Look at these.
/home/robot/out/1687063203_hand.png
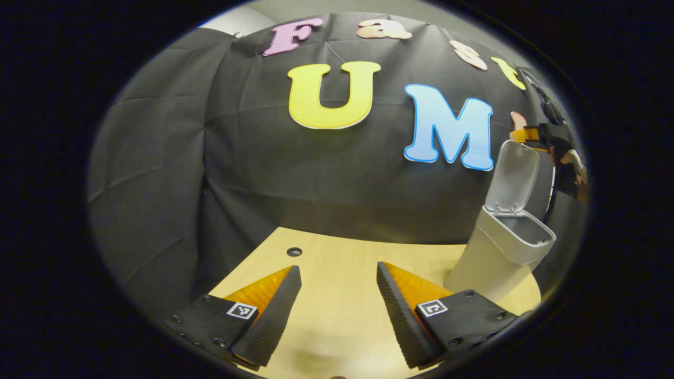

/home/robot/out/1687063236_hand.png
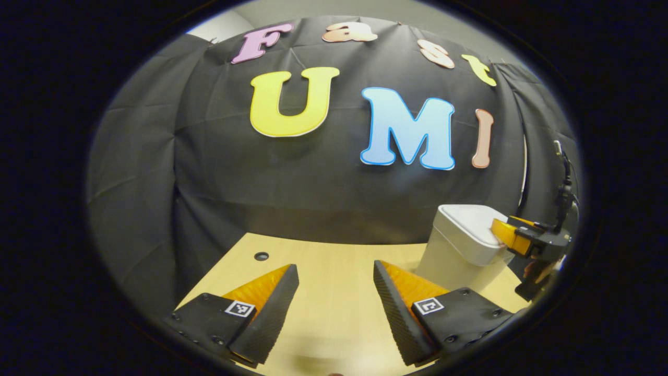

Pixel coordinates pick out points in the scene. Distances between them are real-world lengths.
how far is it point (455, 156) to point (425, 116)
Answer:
8.3 inches
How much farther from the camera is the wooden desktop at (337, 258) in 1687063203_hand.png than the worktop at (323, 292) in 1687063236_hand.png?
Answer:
5.8 inches
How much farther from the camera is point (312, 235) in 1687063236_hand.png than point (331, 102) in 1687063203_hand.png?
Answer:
5.6 inches
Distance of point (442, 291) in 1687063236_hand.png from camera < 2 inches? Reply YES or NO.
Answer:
NO
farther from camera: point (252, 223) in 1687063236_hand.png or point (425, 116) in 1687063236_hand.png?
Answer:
Point (252, 223) in 1687063236_hand.png
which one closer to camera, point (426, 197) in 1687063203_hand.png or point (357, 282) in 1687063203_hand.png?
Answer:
Point (357, 282) in 1687063203_hand.png
